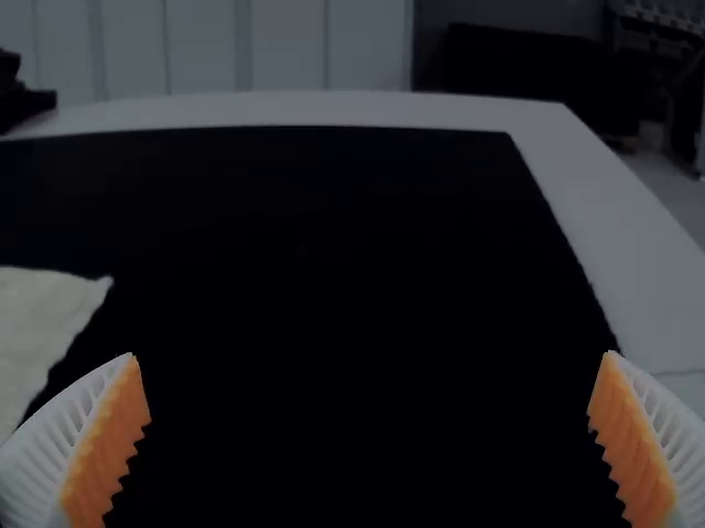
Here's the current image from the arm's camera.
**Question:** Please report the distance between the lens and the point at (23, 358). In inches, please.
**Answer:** 15.5 in

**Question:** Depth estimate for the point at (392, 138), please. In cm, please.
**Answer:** 80.9 cm

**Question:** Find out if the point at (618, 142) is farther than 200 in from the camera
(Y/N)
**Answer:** N

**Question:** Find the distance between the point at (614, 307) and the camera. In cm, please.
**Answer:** 50.0 cm

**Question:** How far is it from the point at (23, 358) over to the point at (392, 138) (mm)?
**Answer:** 570 mm

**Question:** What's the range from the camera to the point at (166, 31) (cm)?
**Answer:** 323.5 cm

